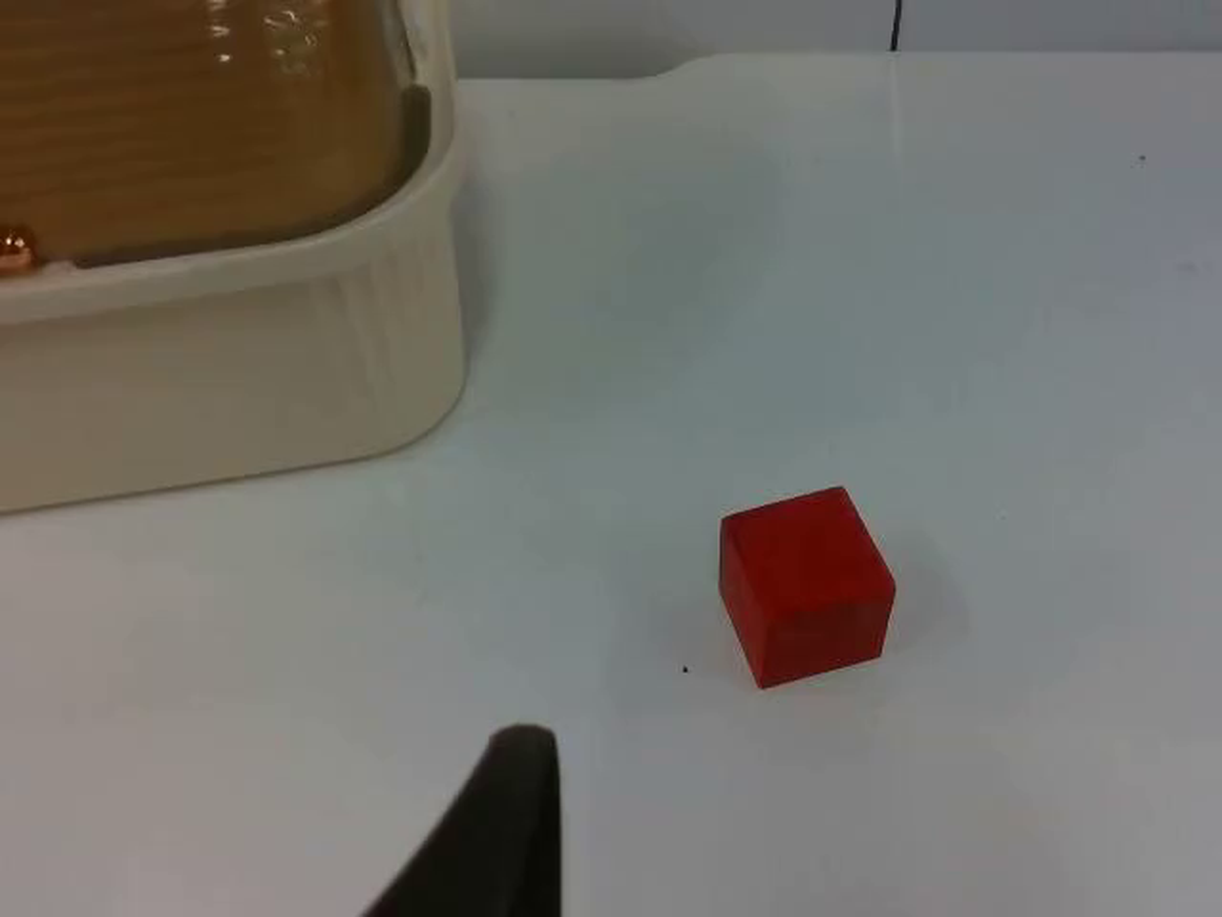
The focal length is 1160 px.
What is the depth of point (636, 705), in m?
0.426
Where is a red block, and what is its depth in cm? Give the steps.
Location: (808, 587)
Opposite edges: (784, 500), (830, 668)
Size in the image = √((830 − 784)² + (668 − 500)²) = 174 px
Actual size ≈ 6.4 cm
Distance from the camera = focal length × actual size / size in the image = 1160 × 6.4 / 174 = 42.7 cm
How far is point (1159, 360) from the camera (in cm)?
53.8
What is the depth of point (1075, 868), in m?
0.378
